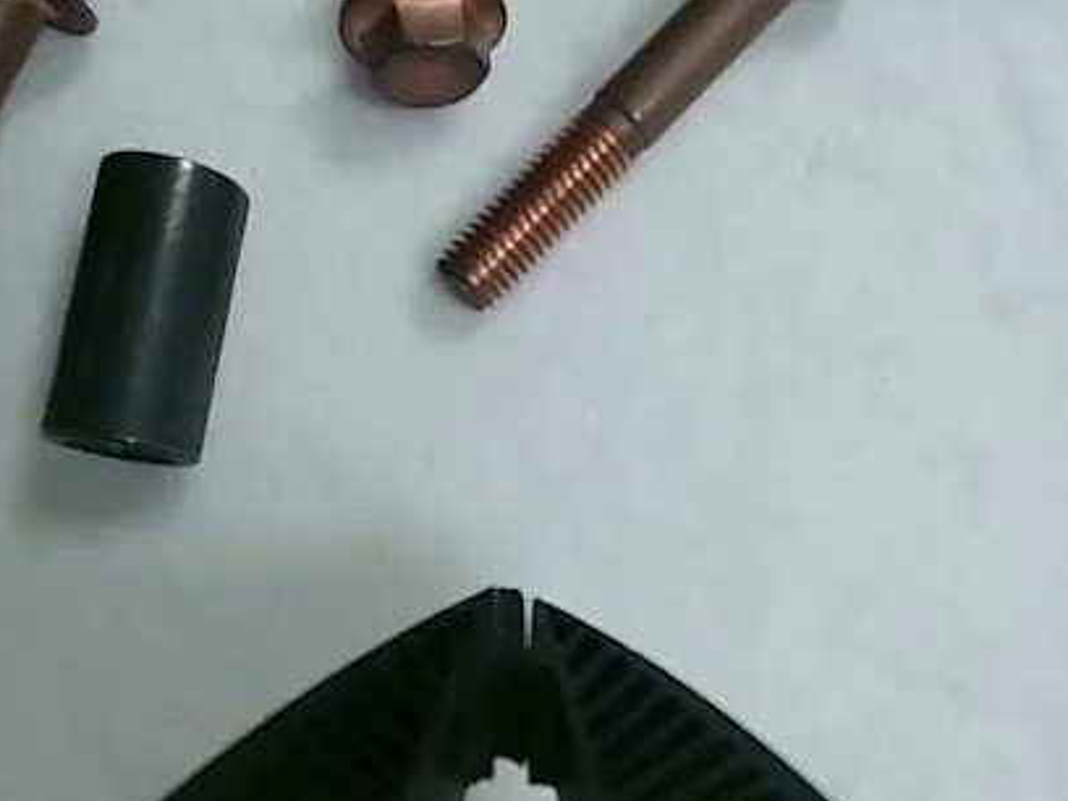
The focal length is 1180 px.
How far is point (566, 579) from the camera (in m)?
0.142
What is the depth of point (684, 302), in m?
0.148
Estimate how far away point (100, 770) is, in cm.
13.7
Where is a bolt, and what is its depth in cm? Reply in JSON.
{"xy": [676, 71], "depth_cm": 14.2}
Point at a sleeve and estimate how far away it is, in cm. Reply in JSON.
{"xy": [145, 307], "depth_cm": 13.2}
